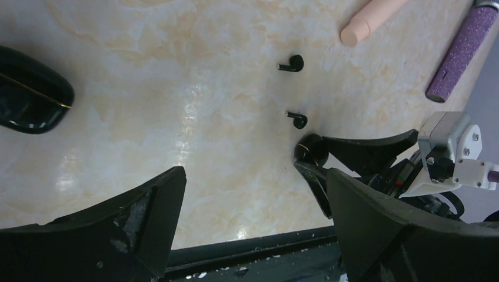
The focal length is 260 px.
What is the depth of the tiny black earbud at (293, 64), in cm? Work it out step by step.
Actual size ≈ 2.6 cm
Endpoints: (282, 70), (303, 60)
Apparent size = sqrt((303 - 282)^2 + (70 - 60)^2) = 23 px
Distance = focal length * actual size / apparent size = 260 * 2.6 / 23 = 29.4 cm
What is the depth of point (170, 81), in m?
0.22
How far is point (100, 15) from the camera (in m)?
0.18
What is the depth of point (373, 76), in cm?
38.4
